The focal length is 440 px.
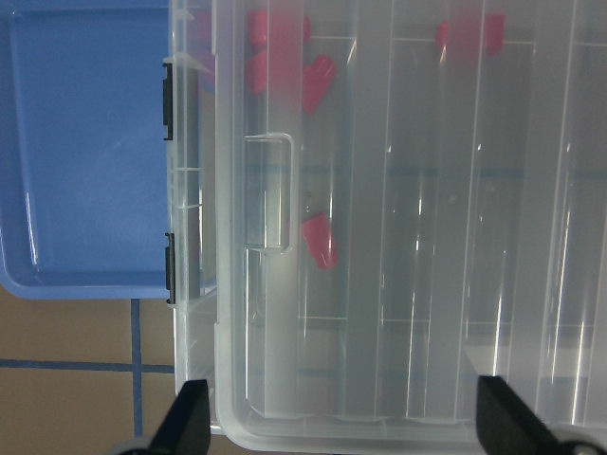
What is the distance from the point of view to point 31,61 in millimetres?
461

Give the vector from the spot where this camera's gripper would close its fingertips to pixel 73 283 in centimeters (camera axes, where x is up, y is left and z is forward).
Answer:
(-0.2, 26.4, 31.6)

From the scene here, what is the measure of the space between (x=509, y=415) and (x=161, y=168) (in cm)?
42.8

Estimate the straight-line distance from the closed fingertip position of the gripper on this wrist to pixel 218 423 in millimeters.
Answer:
119

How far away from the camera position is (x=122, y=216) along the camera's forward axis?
0.48 meters

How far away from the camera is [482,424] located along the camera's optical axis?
0.463ft

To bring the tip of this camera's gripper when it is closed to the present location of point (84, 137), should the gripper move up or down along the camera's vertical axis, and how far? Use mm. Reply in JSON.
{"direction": "up", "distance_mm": 156}

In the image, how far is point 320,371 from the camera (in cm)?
25.8

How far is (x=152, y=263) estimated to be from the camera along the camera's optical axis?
1.605ft

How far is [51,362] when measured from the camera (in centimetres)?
51.0

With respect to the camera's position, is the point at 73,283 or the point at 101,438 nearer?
the point at 73,283

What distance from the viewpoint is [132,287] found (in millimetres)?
470

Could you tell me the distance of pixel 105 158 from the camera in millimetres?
474

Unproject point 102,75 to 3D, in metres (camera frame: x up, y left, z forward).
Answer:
(0.162, 0.214, 0.462)

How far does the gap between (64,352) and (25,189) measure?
0.625 ft

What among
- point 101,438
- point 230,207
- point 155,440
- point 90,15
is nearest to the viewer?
point 155,440

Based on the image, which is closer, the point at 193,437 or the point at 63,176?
the point at 193,437

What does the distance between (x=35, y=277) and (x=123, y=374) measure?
147 mm

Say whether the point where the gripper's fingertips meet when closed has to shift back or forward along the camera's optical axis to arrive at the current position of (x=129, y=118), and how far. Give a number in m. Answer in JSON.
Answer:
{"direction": "forward", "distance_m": 0.308}

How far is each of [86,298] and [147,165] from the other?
6.15 inches

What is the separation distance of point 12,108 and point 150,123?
0.480ft

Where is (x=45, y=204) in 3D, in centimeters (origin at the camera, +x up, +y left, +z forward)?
(2.8, 28.6, 48.2)

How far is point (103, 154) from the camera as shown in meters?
0.47

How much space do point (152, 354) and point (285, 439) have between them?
12.78 inches

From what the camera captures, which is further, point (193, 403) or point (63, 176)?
point (63, 176)

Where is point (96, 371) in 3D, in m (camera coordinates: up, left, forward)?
(-0.165, 0.244, 0.510)

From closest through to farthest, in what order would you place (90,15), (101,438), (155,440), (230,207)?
(155,440) < (230,207) < (90,15) < (101,438)
